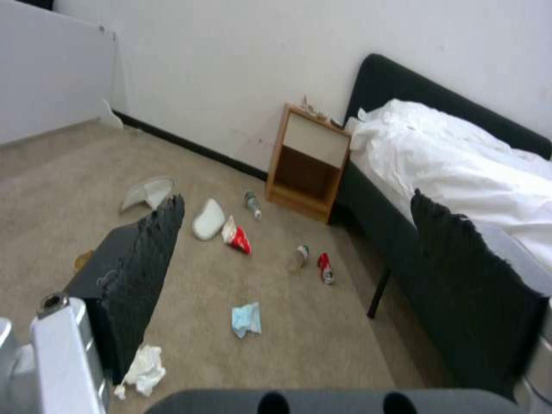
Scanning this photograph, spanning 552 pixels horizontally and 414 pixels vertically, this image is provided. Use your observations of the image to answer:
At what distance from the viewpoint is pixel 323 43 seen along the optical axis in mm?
1768

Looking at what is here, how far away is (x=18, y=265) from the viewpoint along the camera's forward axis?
0.699 m

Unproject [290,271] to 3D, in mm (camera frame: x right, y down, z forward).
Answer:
(53, 196, 1161)

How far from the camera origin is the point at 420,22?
5.728 ft

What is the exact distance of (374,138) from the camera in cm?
134.1

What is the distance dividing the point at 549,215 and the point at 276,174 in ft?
4.345

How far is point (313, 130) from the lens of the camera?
1607 mm

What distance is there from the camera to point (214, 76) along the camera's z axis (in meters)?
1.801

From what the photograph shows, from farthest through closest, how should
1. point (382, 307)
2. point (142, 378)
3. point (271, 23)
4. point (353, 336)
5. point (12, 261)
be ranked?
point (271, 23), point (382, 307), point (353, 336), point (12, 261), point (142, 378)

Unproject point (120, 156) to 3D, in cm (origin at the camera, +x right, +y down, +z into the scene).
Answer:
(-81.0, -20.3, 142.6)

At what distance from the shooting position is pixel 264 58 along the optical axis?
178.5 centimetres

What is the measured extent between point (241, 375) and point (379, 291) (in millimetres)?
632

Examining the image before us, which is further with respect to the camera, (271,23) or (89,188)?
(271,23)

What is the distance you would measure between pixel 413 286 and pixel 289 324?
0.452 metres

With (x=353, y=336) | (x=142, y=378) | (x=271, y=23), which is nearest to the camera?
(x=142, y=378)

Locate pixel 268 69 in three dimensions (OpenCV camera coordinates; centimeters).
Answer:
(-5.9, -67.6, 180.3)

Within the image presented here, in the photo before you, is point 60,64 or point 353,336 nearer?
point 353,336

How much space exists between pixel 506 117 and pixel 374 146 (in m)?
1.313

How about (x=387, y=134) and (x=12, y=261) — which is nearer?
(x=12, y=261)

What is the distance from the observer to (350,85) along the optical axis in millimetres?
1838

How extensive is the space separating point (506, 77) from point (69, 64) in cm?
260.3

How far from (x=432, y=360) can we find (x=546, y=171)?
98.0 centimetres

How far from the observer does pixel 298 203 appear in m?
1.713
